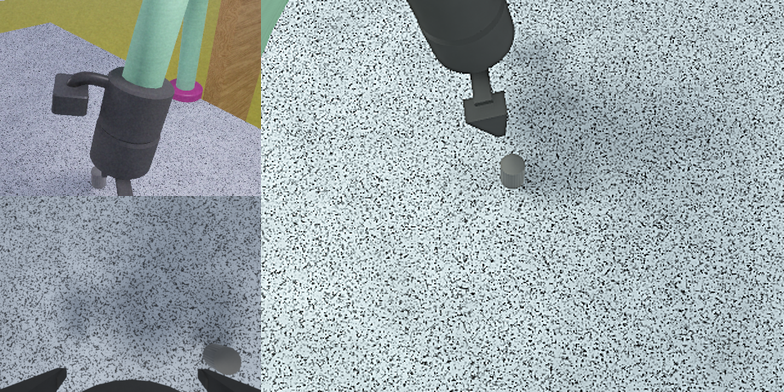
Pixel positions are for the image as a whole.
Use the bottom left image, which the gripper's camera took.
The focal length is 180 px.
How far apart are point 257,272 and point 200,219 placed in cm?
8.9

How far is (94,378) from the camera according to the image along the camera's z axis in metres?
0.200

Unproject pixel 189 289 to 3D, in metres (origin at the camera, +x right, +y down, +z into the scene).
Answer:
(0.066, -0.005, 0.209)

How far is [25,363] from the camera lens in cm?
20.8

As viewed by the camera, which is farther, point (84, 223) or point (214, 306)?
point (84, 223)

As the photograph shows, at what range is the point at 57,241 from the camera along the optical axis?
231 millimetres

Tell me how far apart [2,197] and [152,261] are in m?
0.220

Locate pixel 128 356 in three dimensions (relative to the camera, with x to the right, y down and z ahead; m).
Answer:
(-0.002, 0.068, 0.202)

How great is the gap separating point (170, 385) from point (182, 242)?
0.526 feet

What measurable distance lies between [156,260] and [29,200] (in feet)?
0.613

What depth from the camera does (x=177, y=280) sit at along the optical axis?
0.696 ft

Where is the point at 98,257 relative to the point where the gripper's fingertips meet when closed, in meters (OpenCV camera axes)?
(-0.040, -0.109, 0.071)

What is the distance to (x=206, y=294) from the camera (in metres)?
0.207

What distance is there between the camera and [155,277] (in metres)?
0.214

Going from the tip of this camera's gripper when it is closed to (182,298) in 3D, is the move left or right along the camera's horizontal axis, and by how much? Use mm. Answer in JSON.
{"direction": "right", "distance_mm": 58}

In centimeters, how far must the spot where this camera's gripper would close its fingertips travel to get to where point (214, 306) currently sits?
11.8

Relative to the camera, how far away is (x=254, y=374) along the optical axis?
19.0cm

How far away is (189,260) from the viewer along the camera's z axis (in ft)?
0.705

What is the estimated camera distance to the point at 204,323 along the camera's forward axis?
0.202 meters

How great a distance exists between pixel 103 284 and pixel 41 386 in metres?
0.126

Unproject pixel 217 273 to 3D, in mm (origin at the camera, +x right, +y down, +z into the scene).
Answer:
(99, -23, 210)

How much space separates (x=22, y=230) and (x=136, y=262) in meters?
0.153

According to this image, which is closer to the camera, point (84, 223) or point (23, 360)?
point (23, 360)
